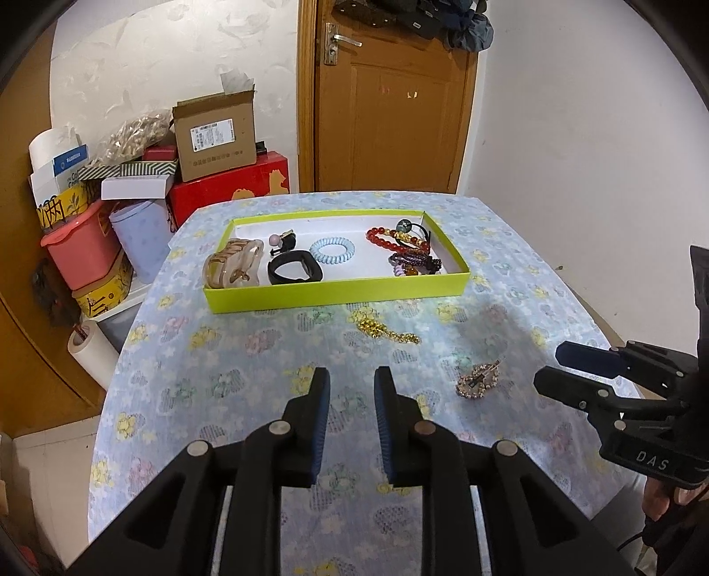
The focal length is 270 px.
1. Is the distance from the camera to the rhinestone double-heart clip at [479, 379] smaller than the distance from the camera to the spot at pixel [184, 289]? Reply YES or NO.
YES.
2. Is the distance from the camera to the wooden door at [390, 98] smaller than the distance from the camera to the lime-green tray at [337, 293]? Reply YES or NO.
NO.
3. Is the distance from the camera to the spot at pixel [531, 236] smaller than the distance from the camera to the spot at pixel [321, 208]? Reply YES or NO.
NO.
